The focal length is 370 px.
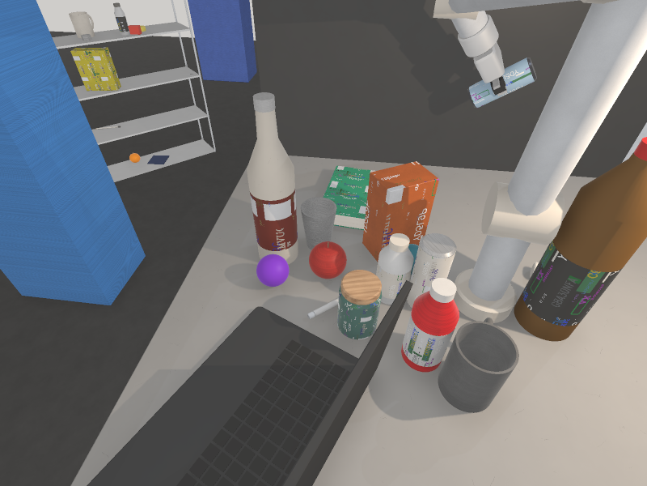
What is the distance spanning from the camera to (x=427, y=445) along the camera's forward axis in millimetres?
460

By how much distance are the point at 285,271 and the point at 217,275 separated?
0.444 ft

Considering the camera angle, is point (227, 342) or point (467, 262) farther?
point (467, 262)

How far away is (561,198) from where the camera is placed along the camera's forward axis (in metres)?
0.472

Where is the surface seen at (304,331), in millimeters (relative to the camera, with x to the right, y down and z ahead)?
(-29, 137, 570)

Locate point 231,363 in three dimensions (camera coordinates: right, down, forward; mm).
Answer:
(-131, 172, 529)

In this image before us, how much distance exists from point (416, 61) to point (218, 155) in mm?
1772

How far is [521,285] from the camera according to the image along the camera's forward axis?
662mm

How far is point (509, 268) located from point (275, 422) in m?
0.389

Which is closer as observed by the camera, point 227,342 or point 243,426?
point 243,426

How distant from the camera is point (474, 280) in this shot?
591mm

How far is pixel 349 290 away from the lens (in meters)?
0.518

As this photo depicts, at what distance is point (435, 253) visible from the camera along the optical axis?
0.527 meters

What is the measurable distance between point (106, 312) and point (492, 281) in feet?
4.865

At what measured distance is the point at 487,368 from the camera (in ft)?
1.696

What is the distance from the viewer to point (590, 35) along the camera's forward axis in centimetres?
32.6

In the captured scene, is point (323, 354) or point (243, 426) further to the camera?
point (323, 354)
